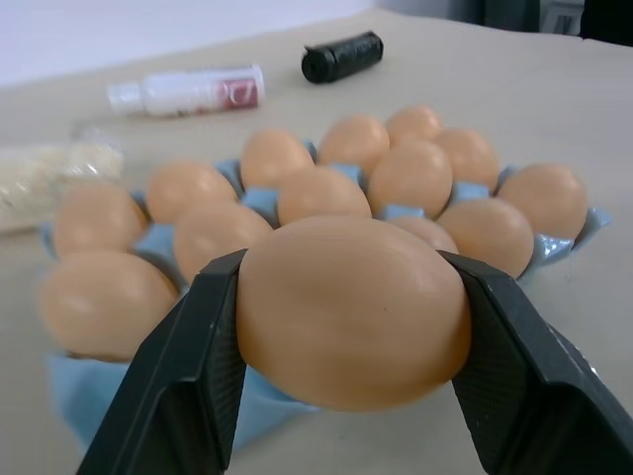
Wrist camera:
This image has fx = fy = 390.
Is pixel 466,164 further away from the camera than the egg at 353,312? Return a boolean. True
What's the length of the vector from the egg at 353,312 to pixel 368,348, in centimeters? Around 0.7 cm.
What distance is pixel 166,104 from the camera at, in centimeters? Around 40.5 cm.
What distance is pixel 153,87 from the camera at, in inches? Around 15.6 in.
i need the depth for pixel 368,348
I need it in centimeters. Around 7.0 cm.
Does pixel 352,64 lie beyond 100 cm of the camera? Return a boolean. False
